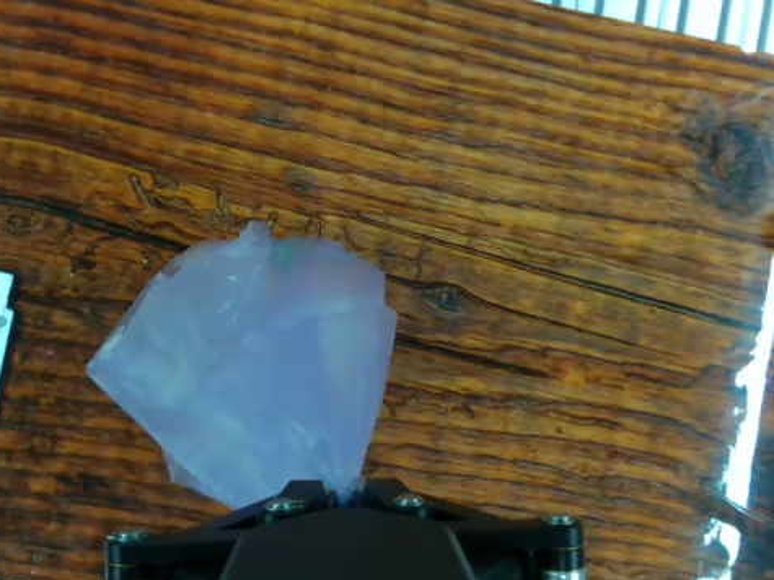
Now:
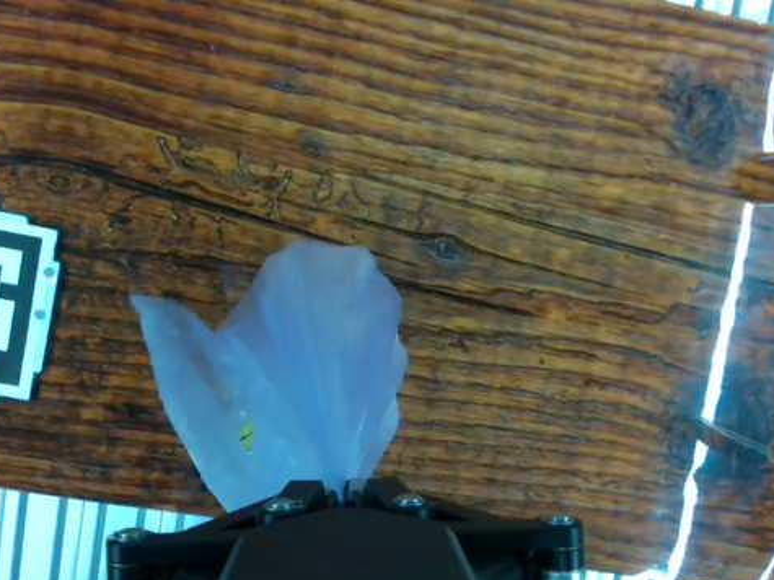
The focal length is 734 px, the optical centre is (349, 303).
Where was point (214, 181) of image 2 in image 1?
[190, 222]
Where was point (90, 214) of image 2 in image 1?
[50, 257]
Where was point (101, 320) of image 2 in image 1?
[57, 376]
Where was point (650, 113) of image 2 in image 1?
[672, 153]
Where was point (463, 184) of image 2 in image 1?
[467, 229]
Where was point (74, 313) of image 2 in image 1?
[27, 369]
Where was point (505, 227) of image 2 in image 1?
[514, 276]
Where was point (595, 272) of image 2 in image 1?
[617, 329]
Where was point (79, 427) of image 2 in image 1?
[26, 501]
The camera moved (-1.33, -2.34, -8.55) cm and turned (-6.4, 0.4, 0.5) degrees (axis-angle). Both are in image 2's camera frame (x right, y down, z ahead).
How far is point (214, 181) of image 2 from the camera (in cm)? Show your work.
In image 1: (190, 222)
Lens distortion: small
With the camera's turn undone = (190, 222) rotated by (6.4, -0.4, -0.5) degrees = (181, 139)
Parallax in y = 139 − 181 = -42 px
Pixels from centre = 139 − 303 = -164 px
Depth = (focal length × move down − pixels from centre × move ahead) ÷ parallax = (734 × (-2.34) − (-164) × (-8.55)) ÷ (-42) = (-1717.56 − 1402.2) ÷ (-42) = -3119.76 ÷ (-42) = 74.3 cm
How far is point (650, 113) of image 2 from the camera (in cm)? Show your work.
In image 1: (672, 153)
Lens distortion: small
With the camera's turn undone = (672, 153) rotated by (6.4, -0.4, -0.5) degrees = (674, 63)
Parallax in y = 63 − 113 = -50 px
Pixels from centre = 63 − 303 = -240 px
Depth = (focal length × move down − pixels from centre × move ahead) ÷ parallax = (734 × (-2.34) − (-240) × (-8.55)) ÷ (-50) = (-1717.56 − 2052) ÷ (-50) = -3769.56 ÷ (-50) = 75.4 cm
